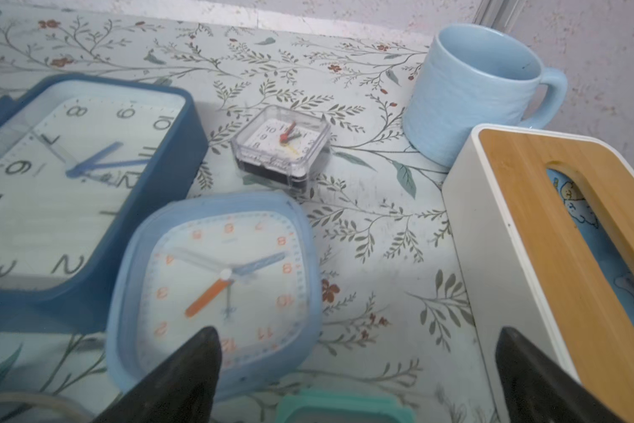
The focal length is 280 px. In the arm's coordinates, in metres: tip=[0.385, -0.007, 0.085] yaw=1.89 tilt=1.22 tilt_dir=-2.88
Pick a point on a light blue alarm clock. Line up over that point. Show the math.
Light blue alarm clock: pixel (220, 261)
Where the gripper would land: (339, 388)
Gap right in the image ≈ -0.070 m
Gap up in the image ≈ 0.046 m
Image right, in the arm's axes = (cos(yaw), sin(yaw)) = (cos(1.89), sin(1.89)) = (-0.314, 0.949)
Image up, in the arm's axes = (-sin(yaw), cos(yaw)) = (-0.949, -0.314)
Move = gap right · image right + gap up · image up = -0.070 · (-0.314, 0.949) + 0.046 · (-0.949, -0.314) = (-0.022, -0.081) m
Goal = tip + move = (0.385, -0.007) + (-0.022, -0.081) = (0.363, -0.088) m
Distance to move = √((-0.022)² + (-0.081)²) = 0.084 m
Lined up before the move (within 0.02 m)? 0.084 ≥ 0.02, so no
